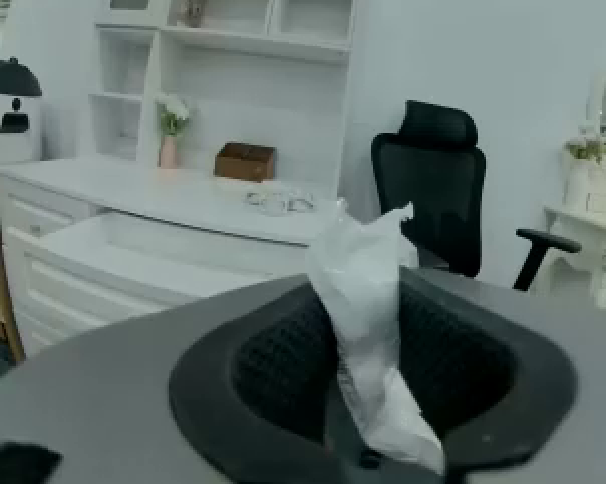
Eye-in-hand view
camera to the drawer seen at <171, 246> distance pls
=> I'd estimate 720 mm.
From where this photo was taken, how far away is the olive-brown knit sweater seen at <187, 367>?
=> I don't see the olive-brown knit sweater anywhere in the frame.
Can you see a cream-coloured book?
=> No
depth of point <408, 135>
=> It's 978 mm away.
How much distance lies between point <544, 157> and point <287, 81>, point to point?
=> approx 1231 mm
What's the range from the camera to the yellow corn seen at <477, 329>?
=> There isn't a yellow corn in this view.
